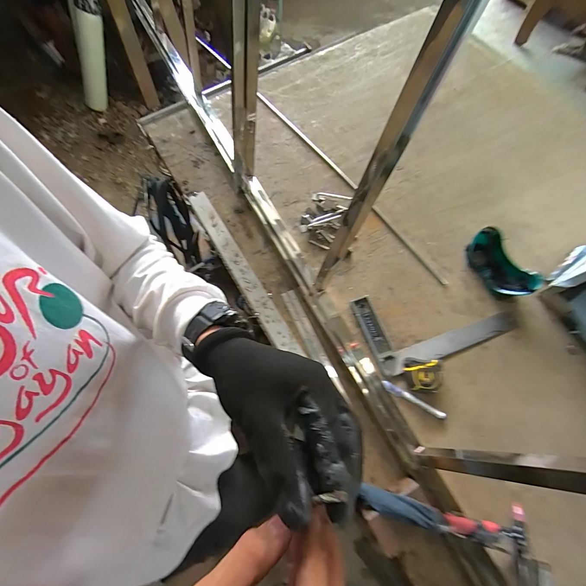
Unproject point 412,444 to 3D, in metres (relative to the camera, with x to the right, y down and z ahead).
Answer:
(0.224, 0.285, 0.528)

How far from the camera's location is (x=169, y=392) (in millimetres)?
338

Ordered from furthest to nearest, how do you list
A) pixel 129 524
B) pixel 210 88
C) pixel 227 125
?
1. pixel 210 88
2. pixel 227 125
3. pixel 129 524

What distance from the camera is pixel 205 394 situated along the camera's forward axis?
436 mm

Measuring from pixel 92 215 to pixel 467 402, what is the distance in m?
0.72

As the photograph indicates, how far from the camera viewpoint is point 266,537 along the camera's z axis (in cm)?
17.3

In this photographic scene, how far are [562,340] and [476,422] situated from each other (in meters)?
0.30

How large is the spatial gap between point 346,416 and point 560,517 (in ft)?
2.09

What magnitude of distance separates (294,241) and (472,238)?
444 mm

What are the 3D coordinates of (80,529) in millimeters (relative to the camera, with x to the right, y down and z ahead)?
(-170, 189, 224)

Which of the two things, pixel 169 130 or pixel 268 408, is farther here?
pixel 169 130

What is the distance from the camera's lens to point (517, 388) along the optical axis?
603mm

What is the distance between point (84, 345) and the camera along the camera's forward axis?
0.22m

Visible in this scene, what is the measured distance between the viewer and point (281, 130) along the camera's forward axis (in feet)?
2.84

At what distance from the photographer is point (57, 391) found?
201mm

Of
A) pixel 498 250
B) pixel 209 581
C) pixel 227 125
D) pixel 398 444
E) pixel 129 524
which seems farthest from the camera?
pixel 227 125

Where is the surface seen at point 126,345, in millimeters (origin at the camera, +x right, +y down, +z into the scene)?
(-161, 51, 272)

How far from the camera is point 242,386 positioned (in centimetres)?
21.1

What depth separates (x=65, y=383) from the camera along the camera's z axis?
207 millimetres

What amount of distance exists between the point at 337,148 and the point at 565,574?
104.9 cm

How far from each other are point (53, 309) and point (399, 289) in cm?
65.3

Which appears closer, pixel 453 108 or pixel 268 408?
pixel 268 408

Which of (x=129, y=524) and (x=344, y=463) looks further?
(x=129, y=524)
